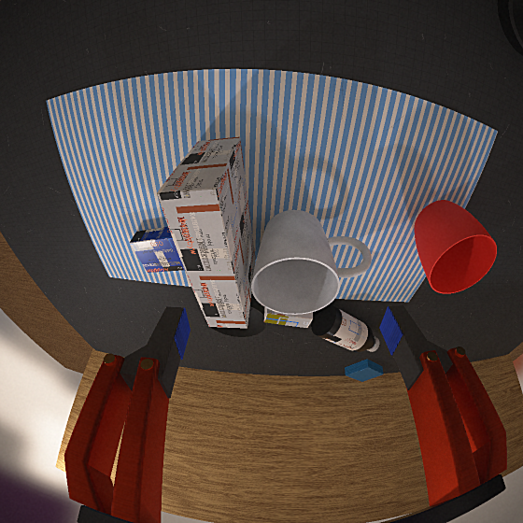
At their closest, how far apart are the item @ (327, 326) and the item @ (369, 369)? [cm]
12.4 centimetres

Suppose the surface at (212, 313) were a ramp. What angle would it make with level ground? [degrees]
0 degrees

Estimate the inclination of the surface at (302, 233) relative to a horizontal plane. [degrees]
85 degrees

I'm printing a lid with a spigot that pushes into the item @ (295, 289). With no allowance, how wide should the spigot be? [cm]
8.6 centimetres

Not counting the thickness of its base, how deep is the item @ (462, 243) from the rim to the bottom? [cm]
7.5 centimetres

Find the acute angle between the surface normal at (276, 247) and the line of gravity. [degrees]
86 degrees

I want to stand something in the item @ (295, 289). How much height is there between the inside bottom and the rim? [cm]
8.0 centimetres

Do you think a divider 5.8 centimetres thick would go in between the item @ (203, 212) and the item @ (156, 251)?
nope

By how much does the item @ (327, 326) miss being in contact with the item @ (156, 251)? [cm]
21.5 centimetres

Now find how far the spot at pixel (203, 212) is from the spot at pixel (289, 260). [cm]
18.5 centimetres

